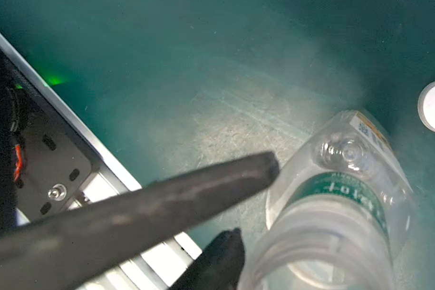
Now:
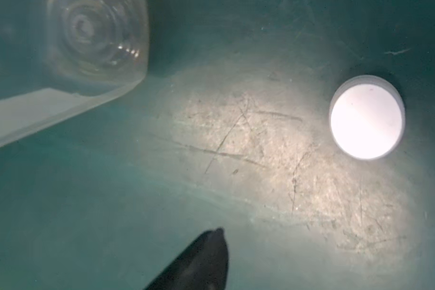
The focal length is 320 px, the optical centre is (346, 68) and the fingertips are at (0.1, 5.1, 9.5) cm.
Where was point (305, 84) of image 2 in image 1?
[406, 79]
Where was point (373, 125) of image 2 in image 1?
out of view
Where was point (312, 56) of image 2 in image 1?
[413, 62]
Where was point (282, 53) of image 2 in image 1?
[394, 57]
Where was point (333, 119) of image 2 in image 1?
[425, 101]
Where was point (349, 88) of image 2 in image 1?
out of view
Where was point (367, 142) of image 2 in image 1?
out of view
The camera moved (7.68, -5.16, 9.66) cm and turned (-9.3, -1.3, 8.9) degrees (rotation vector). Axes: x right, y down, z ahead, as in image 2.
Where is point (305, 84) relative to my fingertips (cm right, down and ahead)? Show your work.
Match in image 1: (406, 79)
Lens distortion: small
Without the rotation = (406, 79) rotated by (9.3, 1.3, -8.9) degrees = (411, 17)
Shift in x = 411 - 305 = 106 px
Pixels from centre = 411 - 346 = 65 px
Depth = (focal length * move right - pixels from centre * move ahead) / shift = (320 * 7.68 - 65 * 9.66) / 106 = (2457.6 - 627.9) / 106 = 1829.7 / 106 = 17.3 cm
Right of the camera = (x - centre x) * depth / focal length = (305 - 346) * 17.3 / 320 = -2.2 cm
Down from the camera = (y - centre y) * depth / focal length = (84 - 68) * 17.3 / 320 = 0.9 cm
Offset = (right, down, depth) - fingertips = (-2.2, 0.9, 17.3) - (0.1, 5.1, 9.5) = (-2.3, -4.2, 7.8) cm
Is that point where the fingertips would close? no
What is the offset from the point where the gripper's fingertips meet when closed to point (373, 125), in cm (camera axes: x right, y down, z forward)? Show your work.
Match in image 1: out of view, so can't triangulate
Estimated depth ~ 16.6 cm
Right of the camera ~ 1.4 cm
Down from the camera ~ 2.8 cm
Offset = (right, down, depth) - fingertips = (1.4, 2.8, 16.6) - (0.1, 5.1, 9.5) = (1.3, -2.3, 7.1) cm
Is that point where the fingertips would close? no
